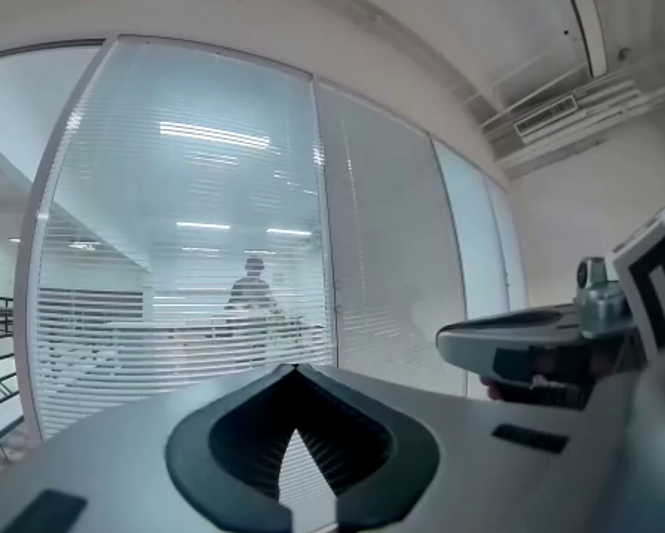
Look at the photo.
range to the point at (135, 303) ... 46 cm.
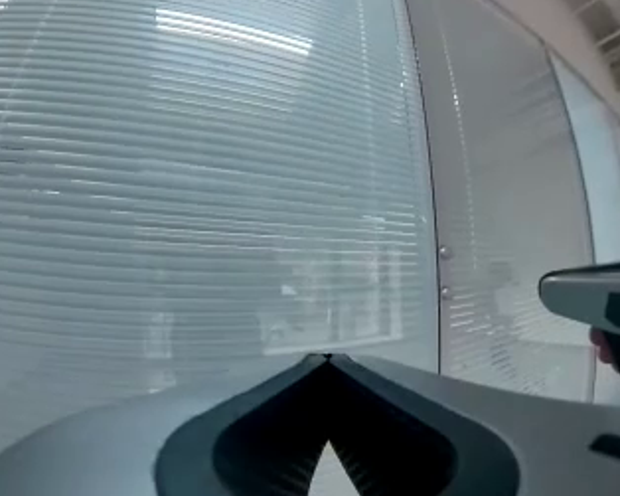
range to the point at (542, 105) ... 96 cm.
